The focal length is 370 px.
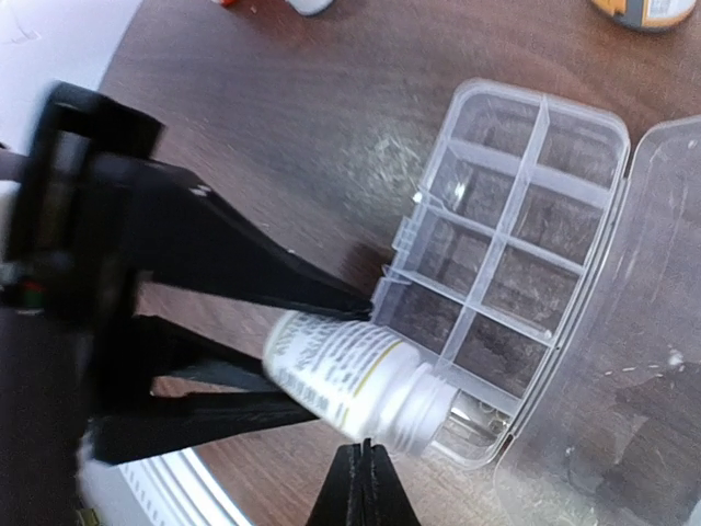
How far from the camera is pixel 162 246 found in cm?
7.0

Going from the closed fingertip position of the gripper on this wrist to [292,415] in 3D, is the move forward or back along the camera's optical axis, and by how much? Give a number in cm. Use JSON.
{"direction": "forward", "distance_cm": 1.8}

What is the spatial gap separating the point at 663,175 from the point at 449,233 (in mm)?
86

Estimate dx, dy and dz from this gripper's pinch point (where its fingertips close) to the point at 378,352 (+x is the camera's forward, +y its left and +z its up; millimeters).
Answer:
(8, -5, 29)

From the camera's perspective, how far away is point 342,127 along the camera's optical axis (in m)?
0.172

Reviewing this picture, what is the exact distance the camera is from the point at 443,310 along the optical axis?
0.449 feet

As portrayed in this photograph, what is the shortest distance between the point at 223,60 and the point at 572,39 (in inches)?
9.04

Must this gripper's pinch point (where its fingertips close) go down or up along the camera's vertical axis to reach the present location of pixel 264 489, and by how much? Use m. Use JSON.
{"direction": "down", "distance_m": 0.073}

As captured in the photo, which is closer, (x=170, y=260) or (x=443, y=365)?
(x=170, y=260)

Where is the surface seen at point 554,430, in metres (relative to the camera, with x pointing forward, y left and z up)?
(0.110, -0.071, -0.060)

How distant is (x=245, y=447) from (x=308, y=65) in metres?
0.219

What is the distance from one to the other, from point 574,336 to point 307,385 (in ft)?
0.294

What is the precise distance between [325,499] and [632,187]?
0.435 ft

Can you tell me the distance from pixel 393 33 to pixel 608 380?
0.586ft

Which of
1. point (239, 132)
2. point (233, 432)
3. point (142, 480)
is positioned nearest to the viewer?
point (233, 432)

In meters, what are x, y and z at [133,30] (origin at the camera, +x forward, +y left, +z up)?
(0.390, 0.315, 0.325)

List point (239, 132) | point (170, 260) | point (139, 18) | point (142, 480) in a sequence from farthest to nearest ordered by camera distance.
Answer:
point (139, 18)
point (142, 480)
point (239, 132)
point (170, 260)

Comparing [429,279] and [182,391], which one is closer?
[429,279]

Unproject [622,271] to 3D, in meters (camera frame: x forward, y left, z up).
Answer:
(0.104, -0.091, -0.004)

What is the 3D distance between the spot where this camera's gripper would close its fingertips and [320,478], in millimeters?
86

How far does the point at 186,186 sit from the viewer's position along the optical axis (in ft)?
0.246

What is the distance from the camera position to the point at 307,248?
6.86 inches

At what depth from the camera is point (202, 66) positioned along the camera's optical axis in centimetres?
25.3

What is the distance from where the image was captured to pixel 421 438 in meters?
0.092

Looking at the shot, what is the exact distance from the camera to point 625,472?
0.304 ft

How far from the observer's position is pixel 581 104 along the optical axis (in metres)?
0.115

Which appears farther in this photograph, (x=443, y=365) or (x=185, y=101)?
(x=185, y=101)
